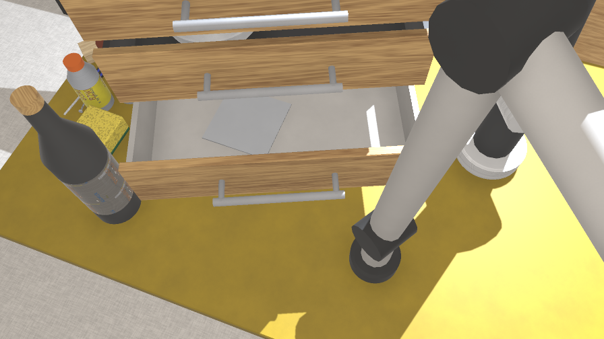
The camera sees the bottle near <78, 159> at a depth of 635 millimetres.
The estimated depth of the tile near <247, 124> from the camera is 731 millimetres.
The picture puts pixel <263, 161> at a depth of 604 millimetres.
Seen from the camera, pixel <514, 159> lies at a depth of 801 millimetres.
